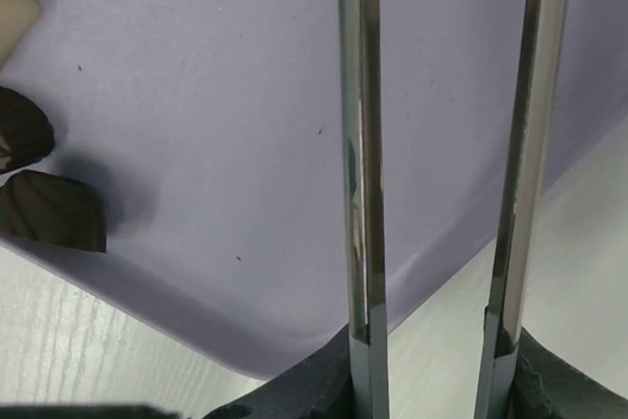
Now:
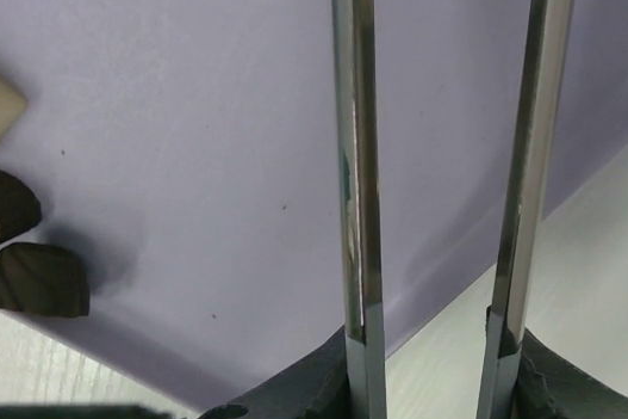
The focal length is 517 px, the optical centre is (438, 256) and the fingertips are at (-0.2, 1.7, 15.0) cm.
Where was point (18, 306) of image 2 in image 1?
[33, 234]
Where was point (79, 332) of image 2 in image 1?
[95, 274]
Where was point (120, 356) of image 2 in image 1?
[138, 301]
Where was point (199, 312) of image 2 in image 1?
[218, 254]
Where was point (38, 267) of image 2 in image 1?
[53, 194]
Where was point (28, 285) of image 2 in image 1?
[42, 213]
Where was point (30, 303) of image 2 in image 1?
[45, 232]
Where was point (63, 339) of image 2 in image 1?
[78, 282]
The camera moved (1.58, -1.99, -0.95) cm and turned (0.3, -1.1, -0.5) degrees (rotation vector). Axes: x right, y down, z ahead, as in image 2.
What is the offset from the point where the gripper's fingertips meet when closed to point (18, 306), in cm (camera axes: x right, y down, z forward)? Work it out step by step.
Same point in image 1: (33, 234)
Lens distortion: small
Without the rotation = (33, 234) rotated by (-0.3, 1.1, 0.5) degrees = (49, 234)
Disparity in y = 234 - 306 = -72 px
Pixels from centre = 234 - 256 = -22 px
Depth = (focal length * move down - pixels from centre * move ahead) / disparity = (517 * (-1.99) - (-22) * (-0.95)) / (-72) = (-1028.83 - 20.9) / (-72) = -1049.73 / (-72) = 14.6 cm
Right of the camera = (x - centre x) * depth / focal length = (18 - 438) * 14.6 / 517 = -11.9 cm
Down from the camera = (y - centre y) * depth / focal length = (306 - 256) * 14.6 / 517 = 1.4 cm
From the fingertips = (right, down, depth) - fingertips = (-11.9, 1.4, 14.6) - (-0.2, 1.7, 15.0) = (-11.7, -0.3, -0.4) cm
Between the fingers? no
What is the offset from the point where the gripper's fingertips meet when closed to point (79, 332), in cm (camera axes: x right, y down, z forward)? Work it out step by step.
Same point in image 1: (95, 274)
Lens distortion: small
Without the rotation = (95, 274) rotated by (-0.3, 1.1, 0.5) degrees = (109, 274)
Disparity in y = 274 - 332 = -58 px
Pixels from centre = 274 - 256 = 18 px
Depth = (focal length * move down - pixels from centre * move ahead) / disparity = (517 * (-1.99) - 18 * (-0.95)) / (-58) = (-1028.83 - (-17.1)) / (-58) = -1011.73 / (-58) = 17.4 cm
Right of the camera = (x - centre x) * depth / focal length = (79 - 438) * 17.4 / 517 = -12.1 cm
Down from the camera = (y - centre y) * depth / focal length = (332 - 256) * 17.4 / 517 = 2.6 cm
From the fingertips = (right, down, depth) - fingertips = (-12.1, 2.6, 17.4) - (-0.2, 1.7, 15.0) = (-11.9, 0.9, 2.4) cm
Between the fingers? no
